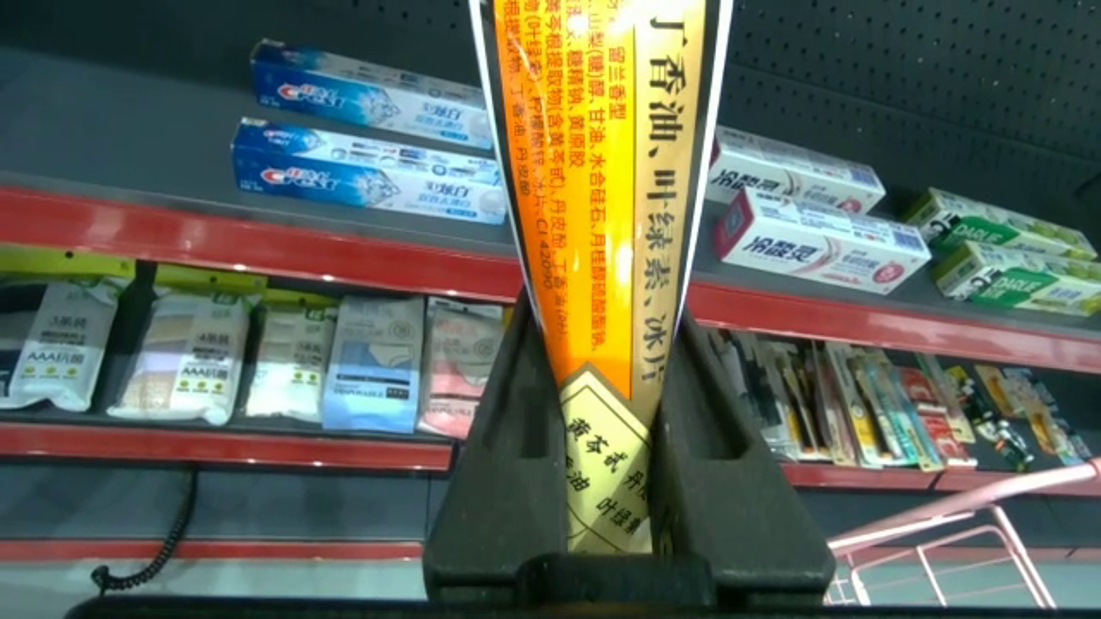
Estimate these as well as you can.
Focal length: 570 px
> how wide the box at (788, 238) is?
Looks like 66 millimetres.
